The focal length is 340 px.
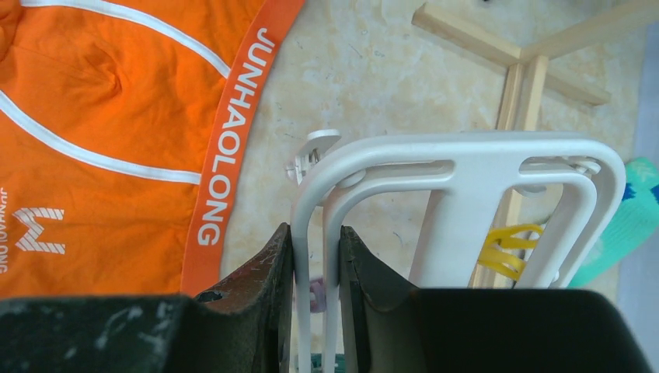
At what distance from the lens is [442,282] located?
14.4 centimetres

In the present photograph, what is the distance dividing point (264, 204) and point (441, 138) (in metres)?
0.216

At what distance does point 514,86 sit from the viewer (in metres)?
0.369

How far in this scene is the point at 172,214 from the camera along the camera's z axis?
26.6cm

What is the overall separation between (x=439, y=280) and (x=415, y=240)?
0.212 meters

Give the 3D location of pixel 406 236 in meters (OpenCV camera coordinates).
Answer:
(0.080, 0.049, 0.348)

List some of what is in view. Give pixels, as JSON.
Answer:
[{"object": "hanger", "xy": [466, 159]}]

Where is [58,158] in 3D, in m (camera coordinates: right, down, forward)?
(-0.199, -0.022, 0.244)

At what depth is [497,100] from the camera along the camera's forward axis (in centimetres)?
38.3

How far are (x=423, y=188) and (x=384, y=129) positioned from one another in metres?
0.231

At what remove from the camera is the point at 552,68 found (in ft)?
1.232

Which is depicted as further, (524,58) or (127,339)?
(524,58)

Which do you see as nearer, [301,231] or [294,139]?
[301,231]

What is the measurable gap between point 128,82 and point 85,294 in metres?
0.165

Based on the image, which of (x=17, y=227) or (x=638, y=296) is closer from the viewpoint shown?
(x=17, y=227)

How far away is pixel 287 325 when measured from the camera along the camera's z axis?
0.114 m

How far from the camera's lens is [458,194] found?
0.120 metres

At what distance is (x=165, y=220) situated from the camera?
10.48 inches
